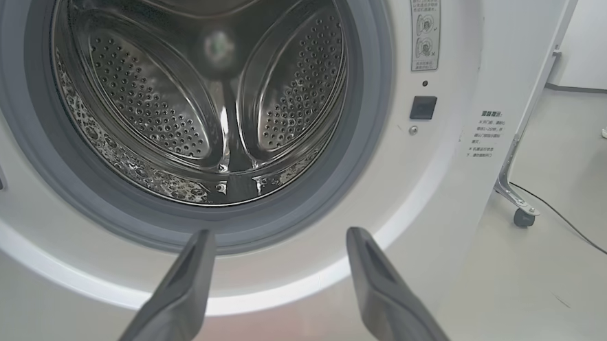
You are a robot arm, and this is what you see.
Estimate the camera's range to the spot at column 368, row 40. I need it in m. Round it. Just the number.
0.28

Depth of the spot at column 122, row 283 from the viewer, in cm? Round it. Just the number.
35

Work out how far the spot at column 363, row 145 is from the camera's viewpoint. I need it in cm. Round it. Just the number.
33

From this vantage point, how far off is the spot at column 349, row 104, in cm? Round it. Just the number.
31

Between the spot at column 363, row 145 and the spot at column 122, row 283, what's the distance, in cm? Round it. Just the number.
30

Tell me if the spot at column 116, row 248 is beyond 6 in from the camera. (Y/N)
Y.

